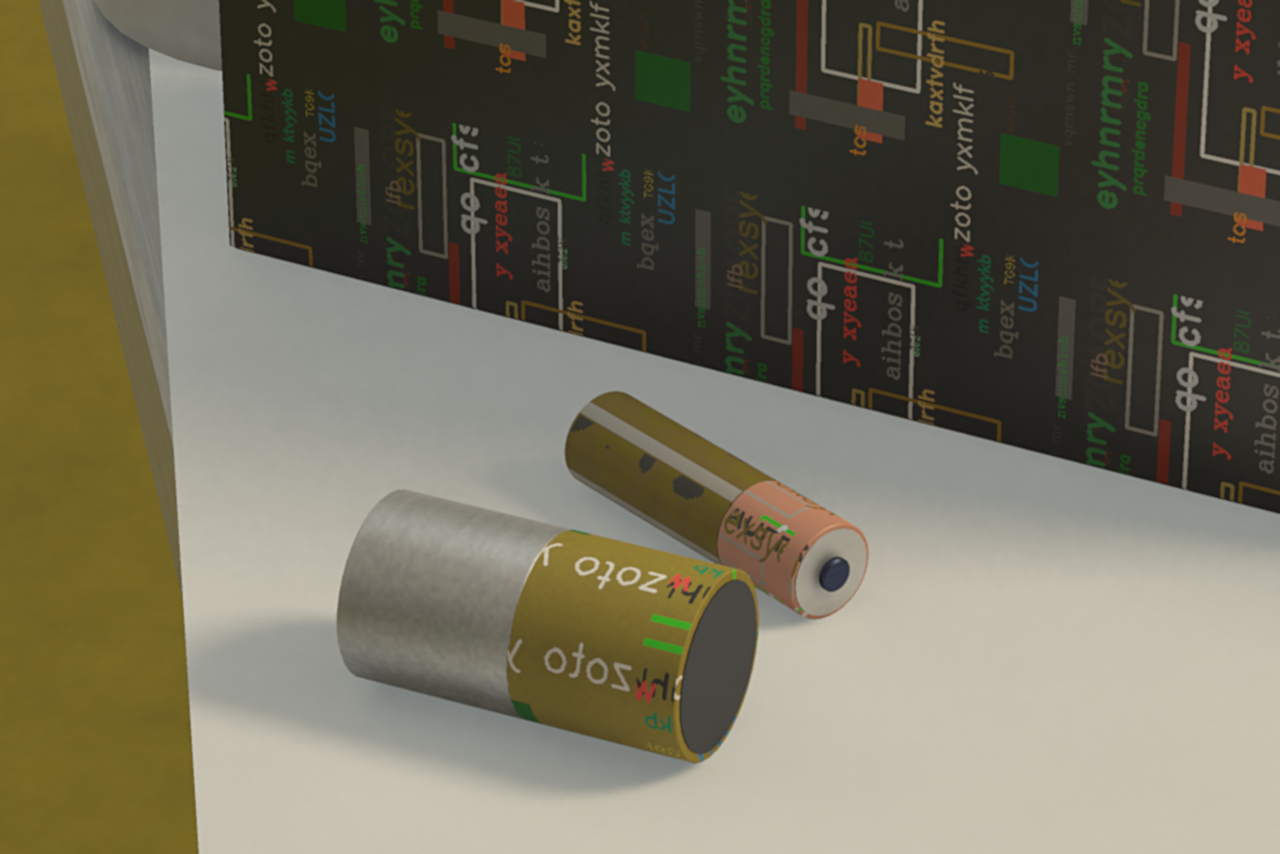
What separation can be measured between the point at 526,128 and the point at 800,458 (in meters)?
0.07

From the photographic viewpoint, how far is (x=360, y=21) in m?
0.79

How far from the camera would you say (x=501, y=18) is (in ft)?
2.56

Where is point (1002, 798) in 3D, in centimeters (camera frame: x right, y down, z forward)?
(4.7, 4.8, 68.5)

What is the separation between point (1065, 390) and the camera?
758mm

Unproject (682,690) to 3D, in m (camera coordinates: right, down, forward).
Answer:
(0.005, 0.034, 0.679)

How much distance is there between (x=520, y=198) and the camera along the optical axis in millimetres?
792

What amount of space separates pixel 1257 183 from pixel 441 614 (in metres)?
0.13

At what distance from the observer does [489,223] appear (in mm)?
796

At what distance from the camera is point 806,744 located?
697 millimetres

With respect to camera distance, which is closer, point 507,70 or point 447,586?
point 447,586

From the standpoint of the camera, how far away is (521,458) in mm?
765

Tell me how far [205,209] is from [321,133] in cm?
3.9

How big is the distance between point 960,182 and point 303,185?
114 mm

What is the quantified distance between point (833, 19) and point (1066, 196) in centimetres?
4.2

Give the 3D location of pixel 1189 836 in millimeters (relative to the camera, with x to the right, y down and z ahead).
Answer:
(70, 52, 677)

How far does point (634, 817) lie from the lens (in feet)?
2.23

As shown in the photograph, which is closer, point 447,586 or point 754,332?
point 447,586

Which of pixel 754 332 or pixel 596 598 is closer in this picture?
pixel 596 598

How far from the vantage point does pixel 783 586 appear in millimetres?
719
